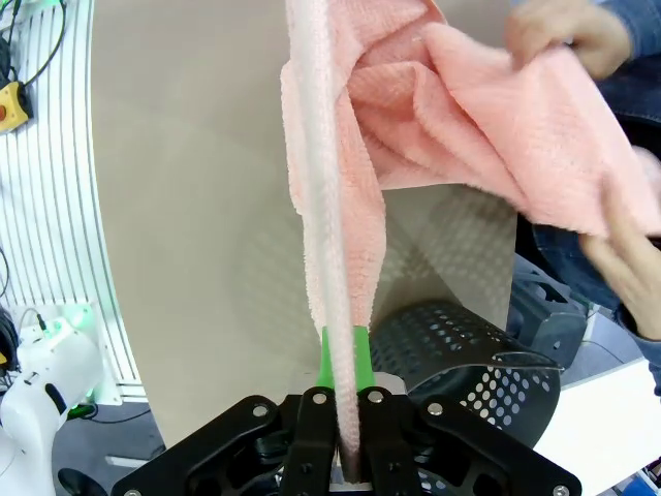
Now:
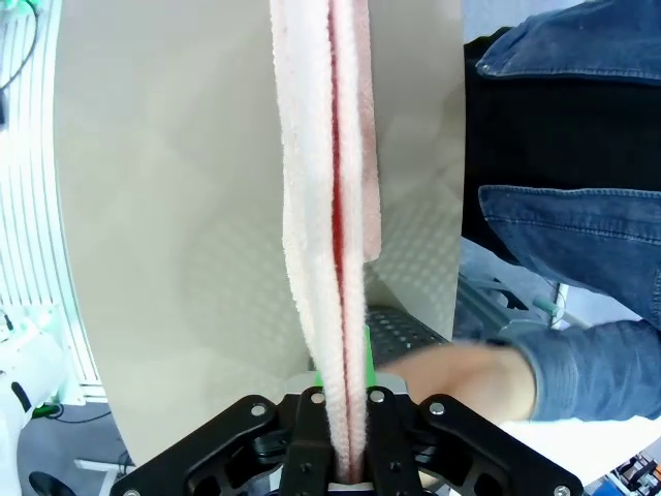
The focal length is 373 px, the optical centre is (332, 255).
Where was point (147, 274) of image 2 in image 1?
[192, 270]
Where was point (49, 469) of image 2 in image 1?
[79, 466]
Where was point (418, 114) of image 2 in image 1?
hidden
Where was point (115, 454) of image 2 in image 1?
[147, 450]
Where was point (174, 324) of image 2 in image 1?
[220, 322]
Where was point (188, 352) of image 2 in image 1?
[235, 351]
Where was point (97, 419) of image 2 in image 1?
[134, 418]
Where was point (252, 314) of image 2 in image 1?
[304, 310]
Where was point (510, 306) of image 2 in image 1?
[549, 299]
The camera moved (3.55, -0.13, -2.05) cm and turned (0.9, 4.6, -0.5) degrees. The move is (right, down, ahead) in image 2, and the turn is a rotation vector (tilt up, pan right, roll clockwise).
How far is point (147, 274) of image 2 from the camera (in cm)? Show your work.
In image 1: (192, 270)
Lens distortion: too large to triangulate
Estimated depth ~ 48.7 cm
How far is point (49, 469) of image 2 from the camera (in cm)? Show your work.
In image 1: (79, 466)
Lens distortion: too large to triangulate
Estimated depth ~ 157.6 cm
